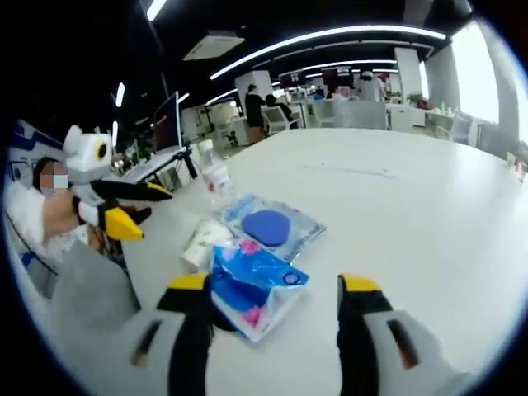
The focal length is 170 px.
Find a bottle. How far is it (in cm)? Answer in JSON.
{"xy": [215, 172], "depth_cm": 35.7}
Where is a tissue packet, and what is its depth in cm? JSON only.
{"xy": [257, 288], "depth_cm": 16.8}
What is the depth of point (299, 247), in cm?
24.5
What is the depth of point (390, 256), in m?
0.205
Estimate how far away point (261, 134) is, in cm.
364.6
